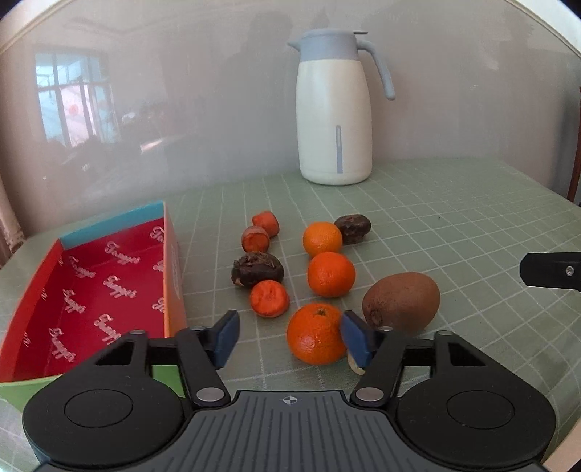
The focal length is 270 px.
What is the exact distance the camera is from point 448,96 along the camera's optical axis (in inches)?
19.02

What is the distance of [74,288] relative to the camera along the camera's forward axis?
0.860 ft

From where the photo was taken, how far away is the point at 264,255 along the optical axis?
0.25 meters

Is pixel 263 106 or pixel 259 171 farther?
pixel 259 171

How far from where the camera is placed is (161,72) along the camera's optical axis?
1.276 feet

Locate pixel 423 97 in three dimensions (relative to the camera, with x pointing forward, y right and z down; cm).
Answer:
(48.2, 29.7, -34.3)

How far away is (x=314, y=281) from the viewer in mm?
218

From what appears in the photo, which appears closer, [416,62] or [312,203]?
[312,203]

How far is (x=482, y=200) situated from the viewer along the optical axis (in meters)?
0.36

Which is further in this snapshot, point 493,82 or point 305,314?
point 493,82

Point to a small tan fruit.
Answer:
[354, 365]

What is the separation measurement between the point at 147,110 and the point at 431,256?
535mm

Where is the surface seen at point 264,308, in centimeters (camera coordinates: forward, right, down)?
(20.9, -2.0, 4.5)

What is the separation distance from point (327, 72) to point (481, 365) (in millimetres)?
416

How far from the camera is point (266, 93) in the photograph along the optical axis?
45.1 centimetres

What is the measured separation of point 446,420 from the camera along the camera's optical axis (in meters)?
0.05

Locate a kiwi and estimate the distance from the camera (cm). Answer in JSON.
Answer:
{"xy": [401, 301], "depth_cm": 16.5}

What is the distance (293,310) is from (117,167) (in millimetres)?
492

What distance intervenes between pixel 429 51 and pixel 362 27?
0.17m

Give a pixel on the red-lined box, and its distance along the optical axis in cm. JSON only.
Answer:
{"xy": [91, 291], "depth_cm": 25.7}
